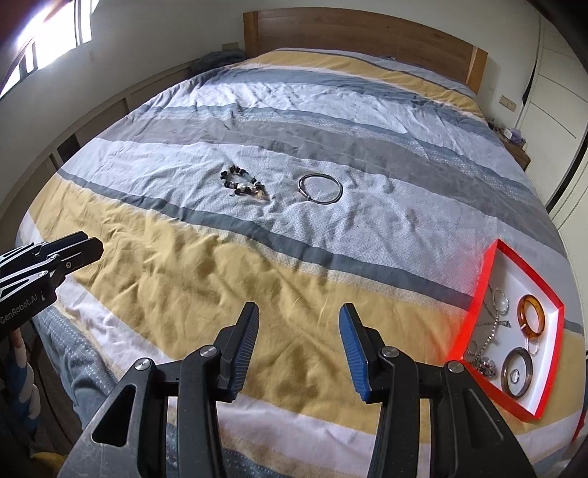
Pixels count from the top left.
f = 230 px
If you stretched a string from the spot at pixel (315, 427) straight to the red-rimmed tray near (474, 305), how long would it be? 9 in.
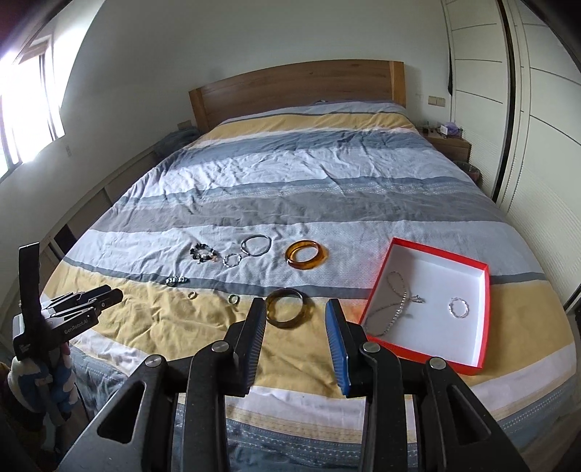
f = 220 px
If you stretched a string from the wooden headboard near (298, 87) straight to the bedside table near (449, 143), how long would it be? 50 in.
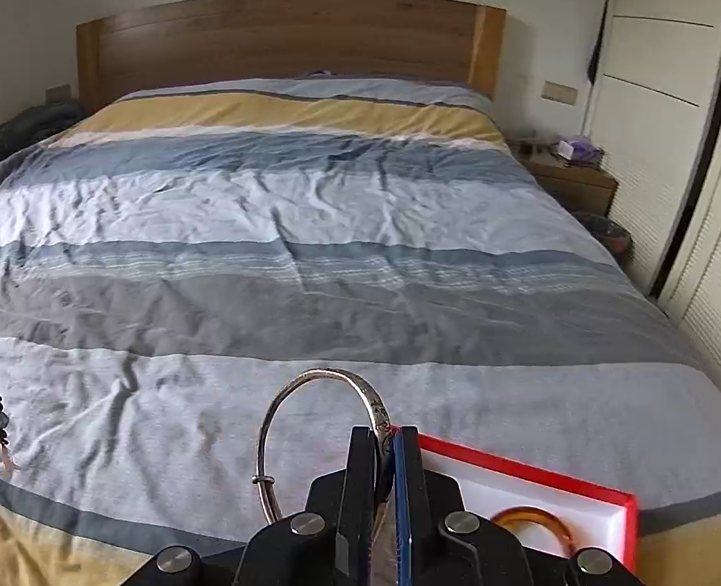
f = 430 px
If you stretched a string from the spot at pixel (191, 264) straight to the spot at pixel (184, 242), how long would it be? 3 in.
